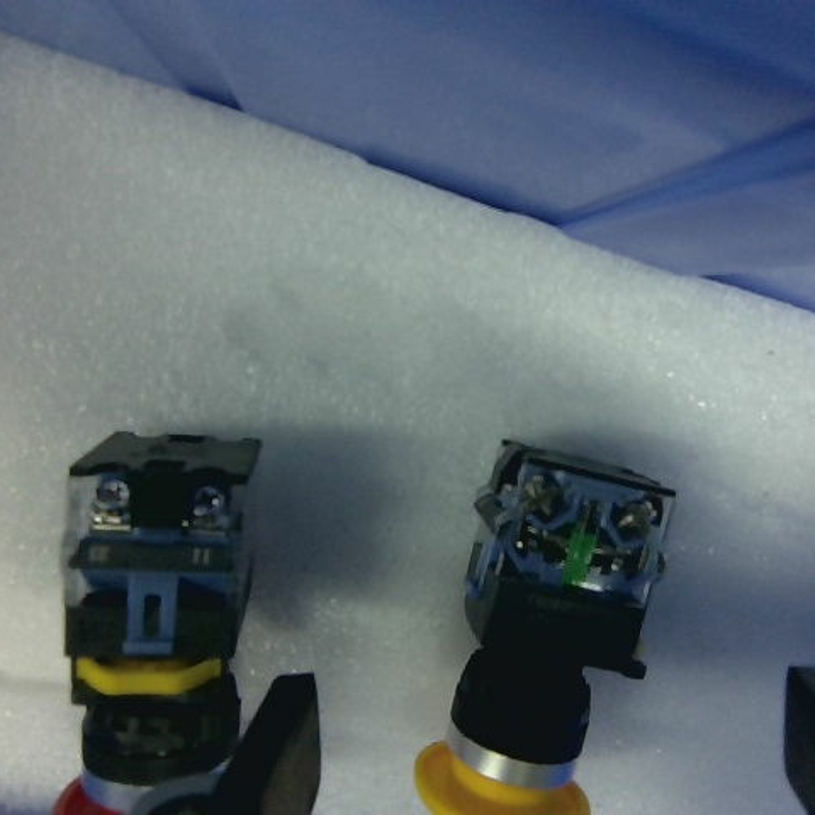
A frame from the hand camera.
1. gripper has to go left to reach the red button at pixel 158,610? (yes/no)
Yes.
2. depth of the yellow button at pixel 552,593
158 millimeters.
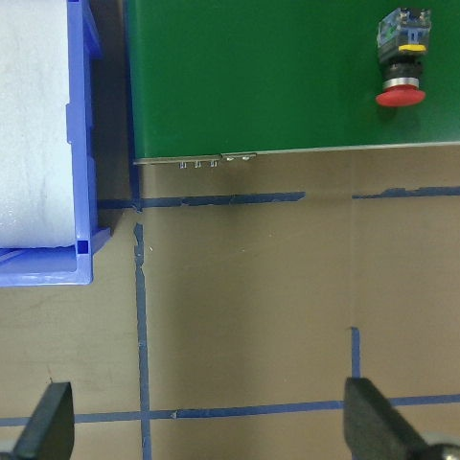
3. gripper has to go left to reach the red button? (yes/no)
No.
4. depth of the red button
380 millimeters.
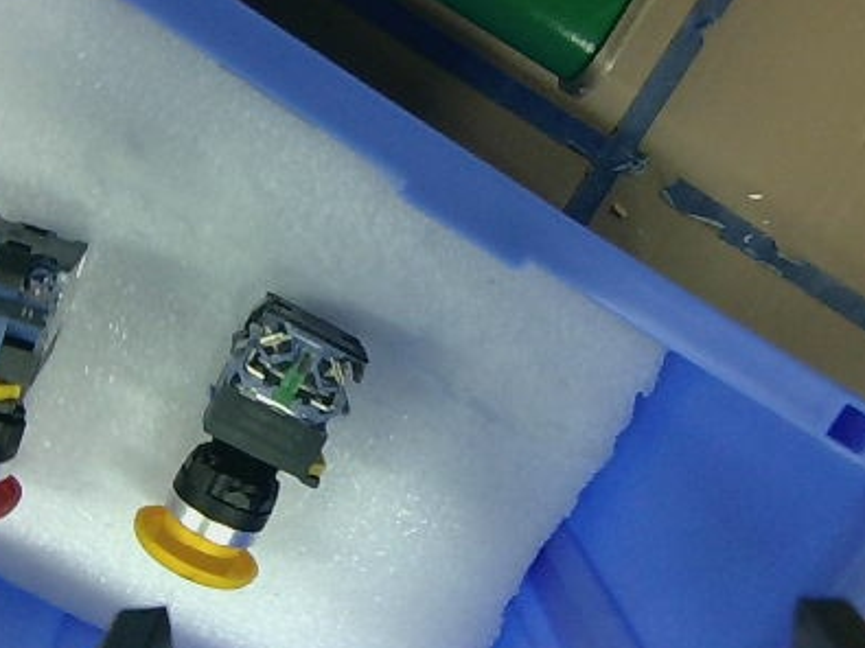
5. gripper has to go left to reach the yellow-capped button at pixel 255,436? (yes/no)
Yes.
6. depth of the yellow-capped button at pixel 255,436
282 millimeters.
